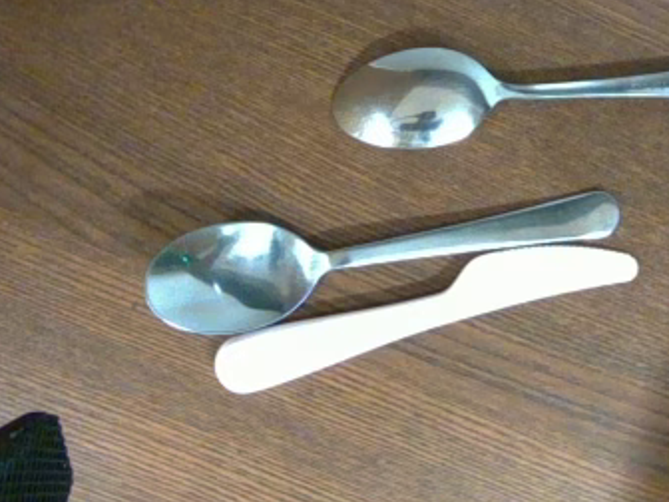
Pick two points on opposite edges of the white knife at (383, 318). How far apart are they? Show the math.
True size ≈ 16.6 cm
Opposite edges: (216, 368), (613, 251)
Apparent size = sqrt((613 - 216)^2 + (368 - 251)^2) = 414 px
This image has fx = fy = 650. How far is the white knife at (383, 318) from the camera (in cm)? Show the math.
Depth = focal length * true size / apparent size = 650 * 16.6 / 414 = 26.1 cm
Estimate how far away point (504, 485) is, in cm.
25.3
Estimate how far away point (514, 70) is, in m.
0.277
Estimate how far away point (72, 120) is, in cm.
25.6
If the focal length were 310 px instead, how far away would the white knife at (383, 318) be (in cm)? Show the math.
Depth = focal length * true size / apparent size = 310 * 16.6 / 414 = 12.4 cm
